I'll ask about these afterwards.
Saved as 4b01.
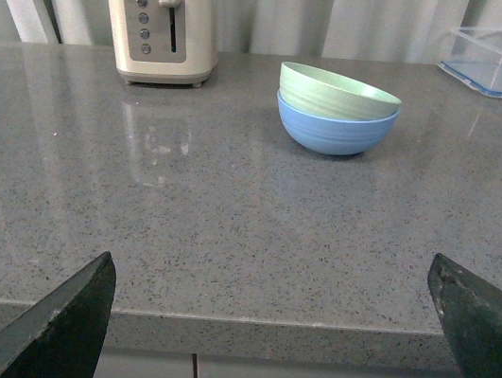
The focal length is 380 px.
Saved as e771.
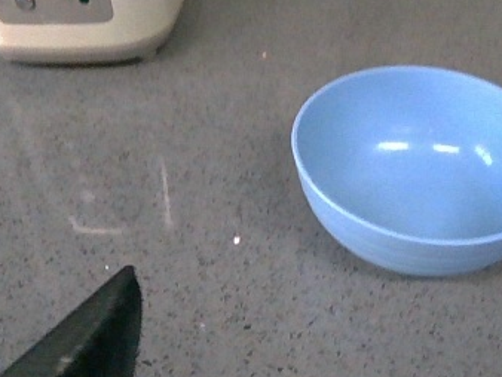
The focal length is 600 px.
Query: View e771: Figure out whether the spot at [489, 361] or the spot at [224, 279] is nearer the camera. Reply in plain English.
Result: In the comparison between the spot at [224, 279] and the spot at [489, 361], the closer to the camera is the spot at [489, 361].
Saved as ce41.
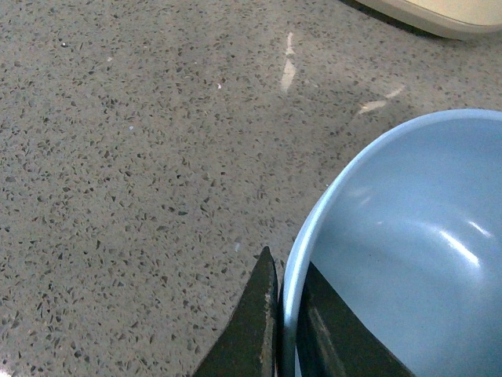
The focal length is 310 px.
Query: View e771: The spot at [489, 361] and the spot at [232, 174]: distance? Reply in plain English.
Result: Measured point to point, the spot at [489, 361] and the spot at [232, 174] are 6.9 inches apart.
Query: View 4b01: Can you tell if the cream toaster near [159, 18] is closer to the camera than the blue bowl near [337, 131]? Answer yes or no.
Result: No
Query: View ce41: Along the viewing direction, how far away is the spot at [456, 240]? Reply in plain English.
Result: Looking through the camera, the spot at [456, 240] is about 5.1 inches away.
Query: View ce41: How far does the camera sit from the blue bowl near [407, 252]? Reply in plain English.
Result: The depth at the blue bowl near [407, 252] is 5.0 inches.
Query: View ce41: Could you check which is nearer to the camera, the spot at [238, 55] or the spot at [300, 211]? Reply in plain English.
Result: Comparing how far the spot at [238, 55] and the spot at [300, 211] are from the camera, the nearer is the spot at [300, 211].
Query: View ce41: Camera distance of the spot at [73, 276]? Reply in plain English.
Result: From where the picture was taken, the spot at [73, 276] is about 5.2 inches away.
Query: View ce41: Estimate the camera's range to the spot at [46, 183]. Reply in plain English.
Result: The depth at the spot at [46, 183] is 5.6 inches.
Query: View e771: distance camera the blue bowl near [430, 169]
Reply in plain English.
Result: From the lens, the blue bowl near [430, 169] is about 13.1 inches away.
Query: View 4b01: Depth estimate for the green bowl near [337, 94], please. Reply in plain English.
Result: The green bowl near [337, 94] appears at a camera distance of 14.6 inches.
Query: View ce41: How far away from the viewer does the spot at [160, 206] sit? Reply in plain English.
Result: The distance between the camera and the spot at [160, 206] comes out to 5.7 inches.
